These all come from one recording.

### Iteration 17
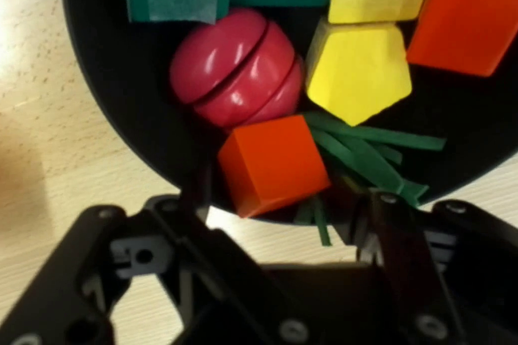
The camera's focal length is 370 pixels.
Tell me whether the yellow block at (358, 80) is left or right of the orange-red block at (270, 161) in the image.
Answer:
Right
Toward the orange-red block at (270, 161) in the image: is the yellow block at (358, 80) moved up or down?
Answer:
Down

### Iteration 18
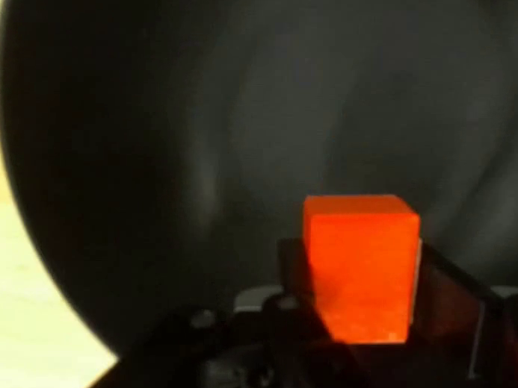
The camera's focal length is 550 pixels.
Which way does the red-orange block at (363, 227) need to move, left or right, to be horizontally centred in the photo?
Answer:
Left
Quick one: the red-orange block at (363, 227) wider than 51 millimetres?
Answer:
No
